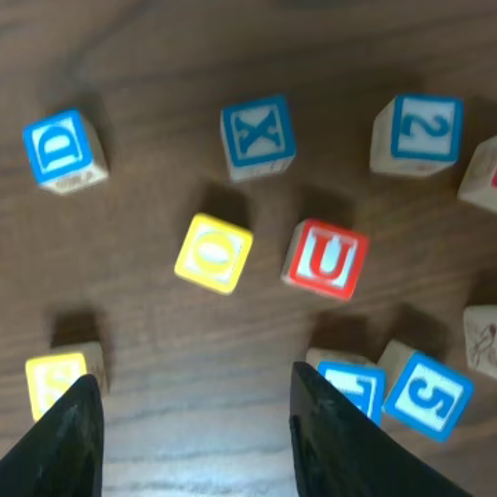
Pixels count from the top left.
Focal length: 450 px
- In a straight line, how far is the red-edged block at pixel (327, 249) from the fingertips?
[A] 64 millimetres [B] 134 millimetres [C] 31 millimetres
- [B]
